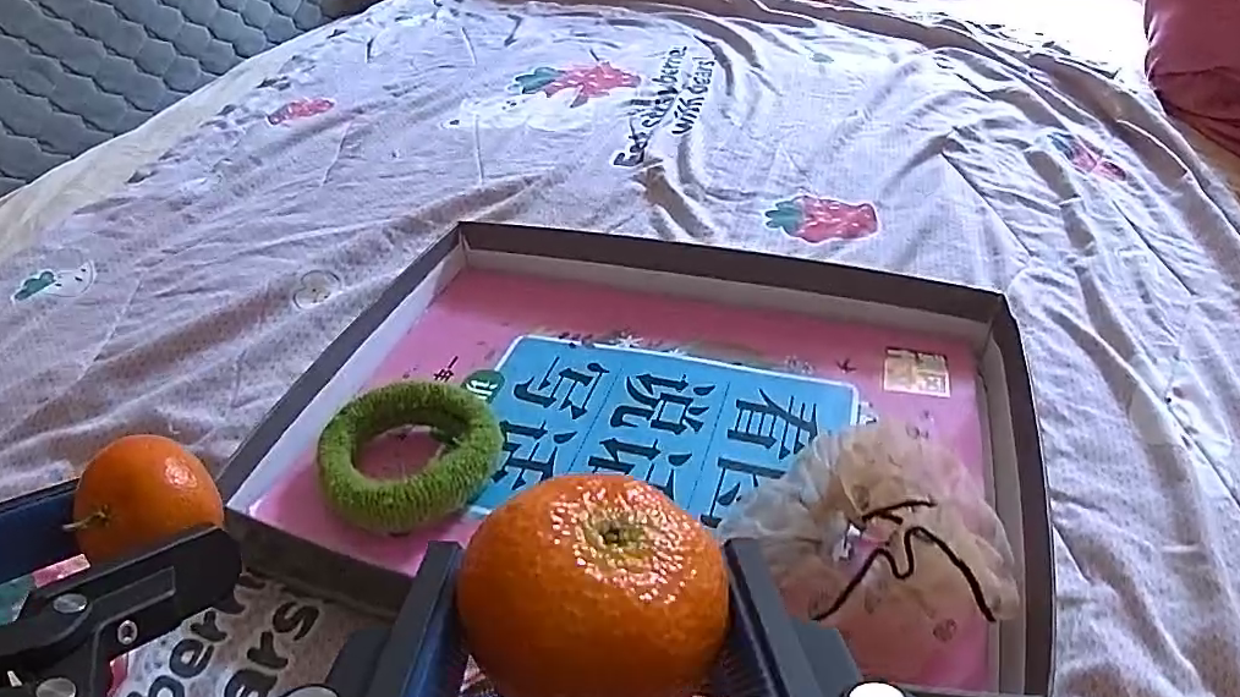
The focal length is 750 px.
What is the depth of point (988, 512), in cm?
23.0
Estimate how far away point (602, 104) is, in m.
0.598
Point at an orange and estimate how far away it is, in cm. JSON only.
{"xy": [587, 591], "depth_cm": 9.3}
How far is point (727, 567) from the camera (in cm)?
10.6
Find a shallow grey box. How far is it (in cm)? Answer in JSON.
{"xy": [811, 287], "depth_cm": 36.9}
